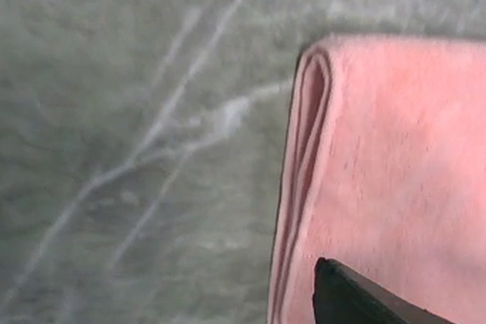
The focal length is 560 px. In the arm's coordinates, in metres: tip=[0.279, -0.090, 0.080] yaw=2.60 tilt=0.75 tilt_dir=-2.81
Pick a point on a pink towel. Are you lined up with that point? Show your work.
Pink towel: pixel (455, 169)
Spot straight below the gripper: (60, 192)
Error right in the picture ≈ 0.200 m
Error up in the picture ≈ -0.012 m (measured in the arm's xy plane; from this camera angle, the point appears above the landing spot)
Picture right, in the arm's axes = (cos(yaw), sin(yaw)) = (cos(2.60), sin(2.60)) = (-0.857, 0.516)
Picture up, in the arm's axes = (-sin(yaw), cos(yaw)) = (-0.516, -0.857)
Move = error right × picture right + error up × picture up = 0.200 × (-0.857, 0.516) + (-0.012) × (-0.516, -0.857) = (-0.165, 0.113) m
Goal = tip + move = (0.279, -0.090) + (-0.165, 0.113) = (0.114, 0.023) m
Length of the move = √((-0.165)² + 0.113²) = 0.200 m
Lined up (within 0.02 m)? 0.200 ≥ 0.02, so no
